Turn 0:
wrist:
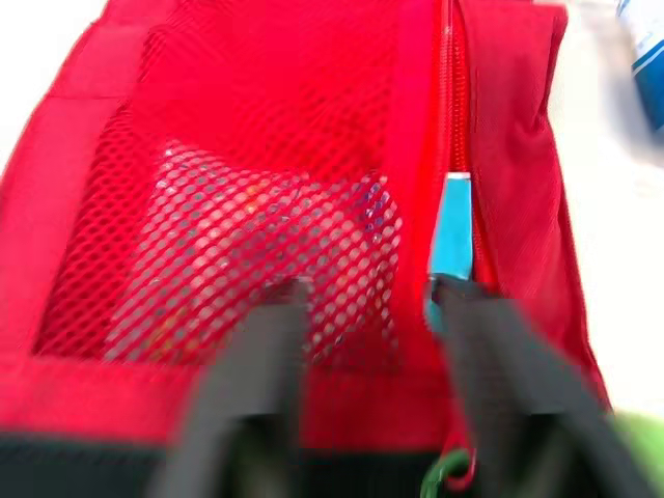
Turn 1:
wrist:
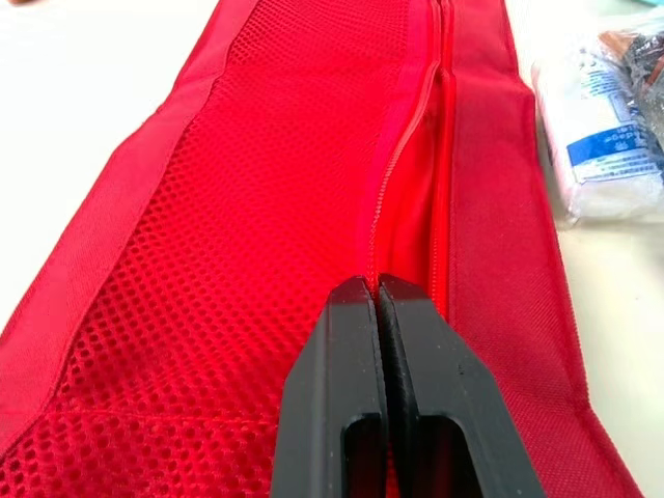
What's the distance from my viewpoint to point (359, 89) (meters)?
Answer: The image puts point (359, 89) at a depth of 0.171 m.
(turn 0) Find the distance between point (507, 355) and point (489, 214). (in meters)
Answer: The segment joining point (507, 355) and point (489, 214) has a length of 0.065 m.
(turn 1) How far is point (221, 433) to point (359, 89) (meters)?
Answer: Point (221, 433) and point (359, 89) are 0.138 m apart.
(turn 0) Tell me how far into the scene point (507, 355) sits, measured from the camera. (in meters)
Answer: Point (507, 355) has a depth from the camera of 0.067 m.
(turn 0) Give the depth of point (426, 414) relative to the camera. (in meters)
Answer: By my estimate, point (426, 414) is 0.098 m from the camera.
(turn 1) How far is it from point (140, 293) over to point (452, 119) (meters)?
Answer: Point (140, 293) and point (452, 119) are 0.128 m apart.
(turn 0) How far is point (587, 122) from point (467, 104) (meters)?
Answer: From point (587, 122) to point (467, 104) it is 0.070 m.
